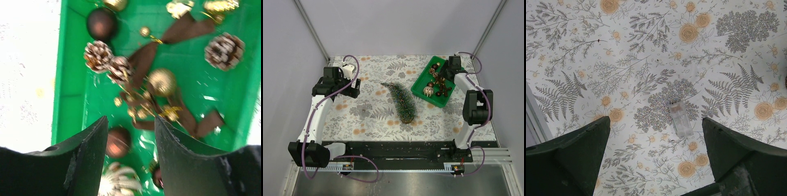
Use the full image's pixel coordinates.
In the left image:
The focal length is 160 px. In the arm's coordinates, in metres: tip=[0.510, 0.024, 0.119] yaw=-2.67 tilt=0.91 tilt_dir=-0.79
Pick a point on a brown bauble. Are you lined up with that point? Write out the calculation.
Brown bauble: at (118, 140)
Going straight down, the gripper lands at: (151, 112)
Gap right in the image ~ -0.043 m
Gap up in the image ~ -0.040 m
Image right, in the arm's axes = (cos(yaw), sin(yaw)) = (cos(-2.67), sin(-2.67)) = (-0.891, -0.454)
Image up, in the arm's axes = (-sin(yaw), cos(yaw)) = (0.454, -0.891)
Move = gap right * image right + gap up * image up = -0.043 * (-0.891, -0.454) + (-0.040) * (0.454, -0.891) = (0.020, 0.055) m
Goal = tip + move = (0.510, 0.024) + (0.020, 0.055) = (0.530, 0.079) m
Distance to move = sqrt(0.020**2 + 0.055**2) = 0.059 m
Lined up (within 0.02 m)? 0.059 >= 0.02, so no
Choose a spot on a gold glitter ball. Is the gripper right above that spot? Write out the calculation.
Gold glitter ball: at (162, 81)
Going straight down, the gripper lands at: (151, 112)
Gap right in the image ~ 0.017 m
Gap up in the image ~ 0.041 m
Image right, in the arm's axes = (cos(yaw), sin(yaw)) = (cos(-2.67), sin(-2.67)) = (-0.891, -0.454)
Image up, in the arm's axes = (-sin(yaw), cos(yaw)) = (0.454, -0.891)
Move = gap right * image right + gap up * image up = 0.017 * (-0.891, -0.454) + 0.041 * (0.454, -0.891) = (0.003, -0.044) m
Goal = tip + move = (0.510, 0.024) + (0.003, -0.044) = (0.513, -0.020) m
Distance to move = sqrt(0.003**2 + (-0.044)**2) = 0.044 m
Lined up (within 0.02 m)? 0.044 >= 0.02, so no
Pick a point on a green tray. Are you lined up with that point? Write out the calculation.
Green tray: at (72, 81)
Going straight down, the gripper lands at: (151, 112)
Gap right in the image ~ -0.119 m
Gap up in the image ~ 0.045 m
Image right, in the arm's axes = (cos(yaw), sin(yaw)) = (cos(-2.67), sin(-2.67)) = (-0.891, -0.454)
Image up, in the arm's axes = (-sin(yaw), cos(yaw)) = (0.454, -0.891)
Move = gap right * image right + gap up * image up = -0.119 * (-0.891, -0.454) + 0.045 * (0.454, -0.891) = (0.126, 0.014) m
Goal = tip + move = (0.510, 0.024) + (0.126, 0.014) = (0.636, 0.038) m
Distance to move = sqrt(0.126**2 + 0.014**2) = 0.127 m
Lined up (within 0.02 m)? 0.127 >= 0.02, so no
